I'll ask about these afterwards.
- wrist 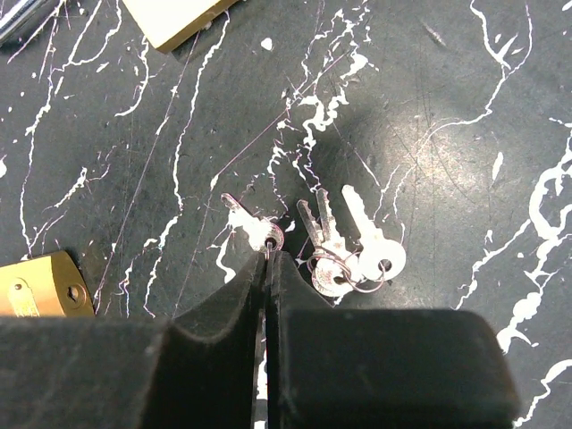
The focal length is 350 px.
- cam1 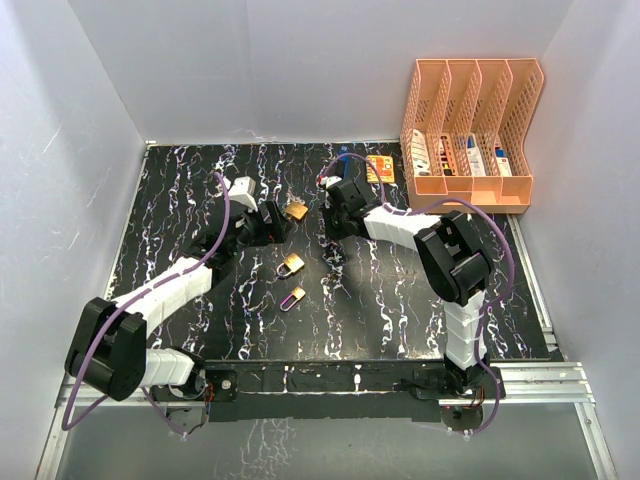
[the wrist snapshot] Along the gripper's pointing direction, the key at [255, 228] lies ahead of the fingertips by 15 millimetres.
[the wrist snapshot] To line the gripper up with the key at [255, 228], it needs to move 6 millimetres left.
